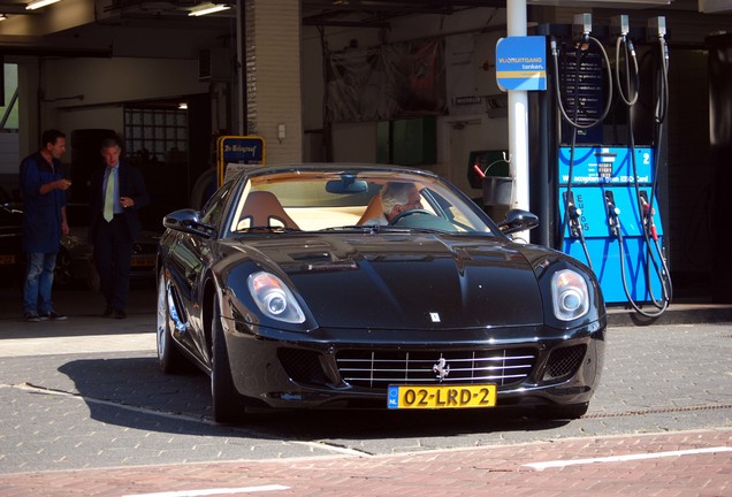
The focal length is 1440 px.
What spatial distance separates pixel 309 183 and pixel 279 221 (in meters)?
0.46

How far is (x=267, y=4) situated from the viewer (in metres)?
18.3

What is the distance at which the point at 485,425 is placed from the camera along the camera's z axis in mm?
7320

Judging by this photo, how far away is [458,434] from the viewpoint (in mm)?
7004

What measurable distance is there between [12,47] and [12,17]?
23.9 inches

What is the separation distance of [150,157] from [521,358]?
95.4 ft

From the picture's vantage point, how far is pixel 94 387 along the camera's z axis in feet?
29.8

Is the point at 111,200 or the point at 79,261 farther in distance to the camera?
the point at 79,261

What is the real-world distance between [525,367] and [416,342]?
60 centimetres

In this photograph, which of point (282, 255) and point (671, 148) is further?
point (671, 148)

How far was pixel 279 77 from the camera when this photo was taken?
18.3m

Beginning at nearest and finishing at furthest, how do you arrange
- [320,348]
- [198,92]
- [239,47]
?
[320,348] < [239,47] < [198,92]

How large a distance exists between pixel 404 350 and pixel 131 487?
5.25 feet

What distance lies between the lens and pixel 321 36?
87.4 feet

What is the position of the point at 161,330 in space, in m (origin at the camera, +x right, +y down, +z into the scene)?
(-1.40, 0.56, 9.84)

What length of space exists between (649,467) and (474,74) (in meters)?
17.3

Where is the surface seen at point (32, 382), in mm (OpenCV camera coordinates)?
(-2162, 870, 9336)

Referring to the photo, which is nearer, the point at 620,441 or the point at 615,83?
the point at 620,441

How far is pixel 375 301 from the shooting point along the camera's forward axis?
22.5ft

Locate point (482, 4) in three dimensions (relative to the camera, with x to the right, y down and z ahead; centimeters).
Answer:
(172, -359, 2112)

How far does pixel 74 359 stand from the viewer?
10.8m

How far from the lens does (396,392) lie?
22.1 feet

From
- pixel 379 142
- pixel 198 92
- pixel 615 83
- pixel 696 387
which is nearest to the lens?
pixel 696 387
